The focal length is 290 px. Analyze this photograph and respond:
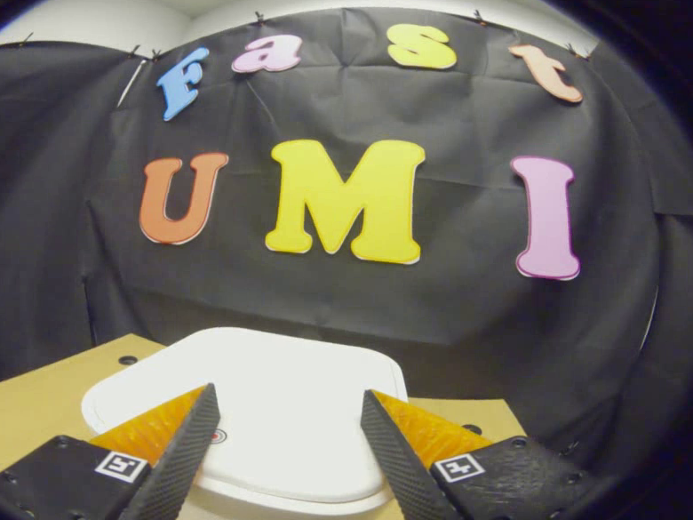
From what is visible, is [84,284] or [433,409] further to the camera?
[84,284]

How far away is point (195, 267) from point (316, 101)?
1.910 feet

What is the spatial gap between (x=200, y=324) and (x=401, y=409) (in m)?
0.688

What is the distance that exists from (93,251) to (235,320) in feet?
2.083

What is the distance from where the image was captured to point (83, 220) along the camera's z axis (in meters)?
0.669

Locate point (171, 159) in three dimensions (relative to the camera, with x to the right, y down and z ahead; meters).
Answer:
(-0.498, -0.357, 0.678)

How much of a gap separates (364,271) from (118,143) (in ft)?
3.259

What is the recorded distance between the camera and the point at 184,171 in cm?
67.0

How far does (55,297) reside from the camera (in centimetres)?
57.1

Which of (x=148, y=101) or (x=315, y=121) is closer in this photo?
(x=315, y=121)

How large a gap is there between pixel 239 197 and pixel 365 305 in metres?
0.416

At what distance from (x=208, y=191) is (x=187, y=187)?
81 mm

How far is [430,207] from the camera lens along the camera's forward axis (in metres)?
0.563

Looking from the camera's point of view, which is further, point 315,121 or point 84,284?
point 84,284

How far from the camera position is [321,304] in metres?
0.611

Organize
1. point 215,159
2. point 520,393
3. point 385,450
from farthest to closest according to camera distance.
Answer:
point 215,159, point 520,393, point 385,450

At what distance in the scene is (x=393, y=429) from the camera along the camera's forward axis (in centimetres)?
10.3

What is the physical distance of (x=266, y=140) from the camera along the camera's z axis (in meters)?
0.634

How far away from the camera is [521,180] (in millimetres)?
510

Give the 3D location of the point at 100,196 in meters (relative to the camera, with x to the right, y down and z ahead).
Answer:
(-0.819, -0.277, 0.677)

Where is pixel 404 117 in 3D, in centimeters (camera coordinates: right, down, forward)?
(15.1, -37.4, 57.7)

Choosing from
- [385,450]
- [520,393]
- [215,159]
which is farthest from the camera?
[215,159]

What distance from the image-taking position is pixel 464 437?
0.290ft
